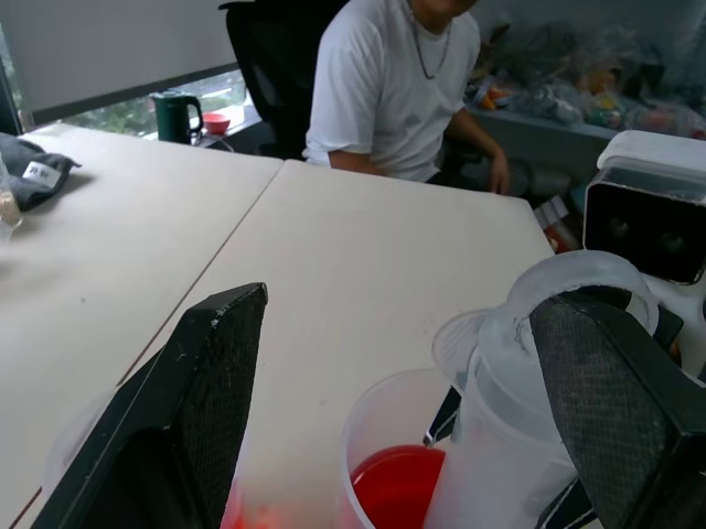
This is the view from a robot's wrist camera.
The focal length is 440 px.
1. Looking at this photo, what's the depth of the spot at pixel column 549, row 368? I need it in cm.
Maybe 9.2cm.
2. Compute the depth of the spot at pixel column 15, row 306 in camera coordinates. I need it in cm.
Depth: 34.6cm.
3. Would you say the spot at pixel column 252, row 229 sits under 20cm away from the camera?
No.
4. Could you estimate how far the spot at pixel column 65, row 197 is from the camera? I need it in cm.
49.5cm, roughly.
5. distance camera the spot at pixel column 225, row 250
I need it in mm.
Somewhere near 447mm.
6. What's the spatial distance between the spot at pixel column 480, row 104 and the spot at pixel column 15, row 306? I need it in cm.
My estimate is 130.7cm.
